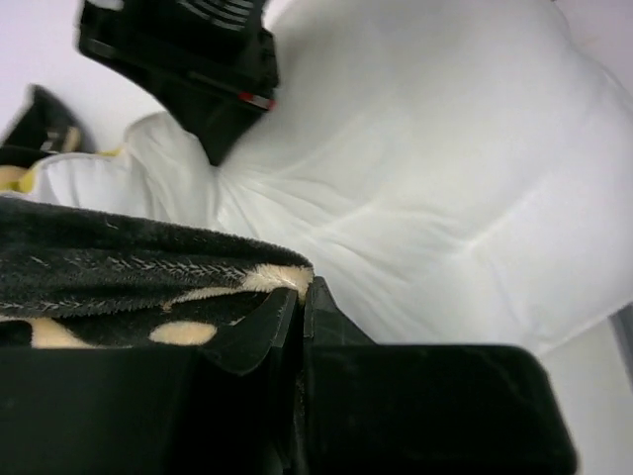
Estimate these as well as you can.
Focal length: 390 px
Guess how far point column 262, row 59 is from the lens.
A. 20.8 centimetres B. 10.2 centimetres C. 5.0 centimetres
A

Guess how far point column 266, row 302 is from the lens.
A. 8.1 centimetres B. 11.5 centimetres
B

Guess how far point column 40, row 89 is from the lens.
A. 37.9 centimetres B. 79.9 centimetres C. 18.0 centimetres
A

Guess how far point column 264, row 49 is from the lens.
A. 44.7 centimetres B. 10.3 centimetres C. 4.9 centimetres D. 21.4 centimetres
D

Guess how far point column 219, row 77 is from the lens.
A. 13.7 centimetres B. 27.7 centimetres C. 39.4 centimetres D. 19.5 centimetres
D

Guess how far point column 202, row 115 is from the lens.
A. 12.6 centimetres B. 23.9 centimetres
B

